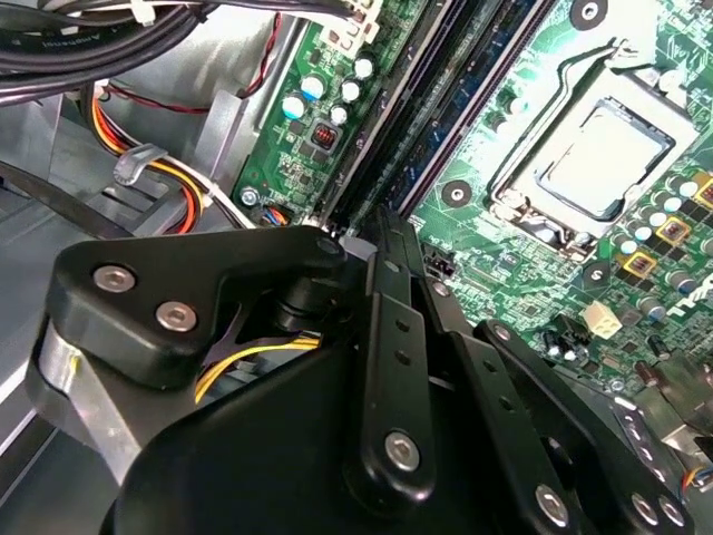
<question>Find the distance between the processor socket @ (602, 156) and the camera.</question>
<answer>Somewhere near 164 millimetres.</answer>
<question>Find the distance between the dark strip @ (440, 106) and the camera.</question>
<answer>Somewhere near 158 millimetres.</answer>
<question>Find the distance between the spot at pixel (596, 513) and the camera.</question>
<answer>Somewhere near 80 millimetres.</answer>
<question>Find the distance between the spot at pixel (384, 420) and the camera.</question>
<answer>Somewhere near 66 millimetres.</answer>
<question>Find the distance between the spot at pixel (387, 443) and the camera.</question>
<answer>Somewhere near 62 millimetres.</answer>
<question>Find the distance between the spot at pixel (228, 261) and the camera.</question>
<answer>Somewhere near 90 millimetres.</answer>
